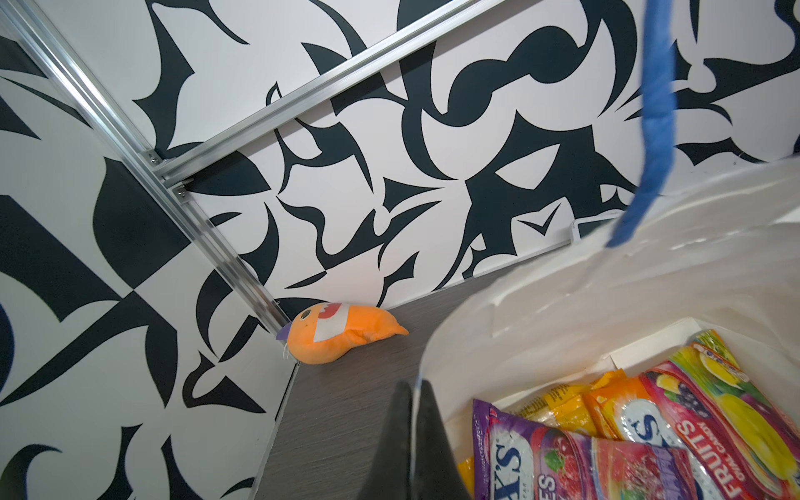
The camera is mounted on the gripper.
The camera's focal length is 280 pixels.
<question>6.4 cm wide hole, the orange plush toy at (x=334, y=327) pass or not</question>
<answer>no</answer>
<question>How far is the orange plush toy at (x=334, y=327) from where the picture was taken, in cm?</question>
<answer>49.7 cm</answer>
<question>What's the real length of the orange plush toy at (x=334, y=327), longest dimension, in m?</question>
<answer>0.184 m</answer>
